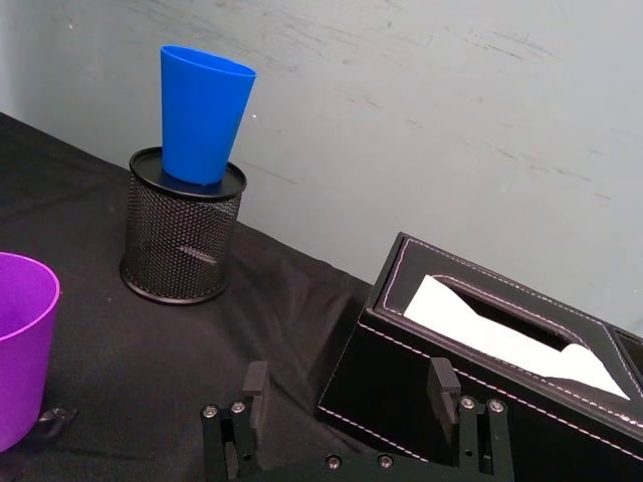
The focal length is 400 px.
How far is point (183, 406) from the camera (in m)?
0.239
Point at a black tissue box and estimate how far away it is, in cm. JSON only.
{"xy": [575, 431], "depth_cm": 20.5}
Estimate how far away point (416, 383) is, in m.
0.224
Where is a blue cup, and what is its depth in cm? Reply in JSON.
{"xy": [206, 87], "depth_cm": 24.4}
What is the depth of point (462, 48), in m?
0.572
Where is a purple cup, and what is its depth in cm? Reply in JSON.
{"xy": [30, 288], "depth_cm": 19.2}
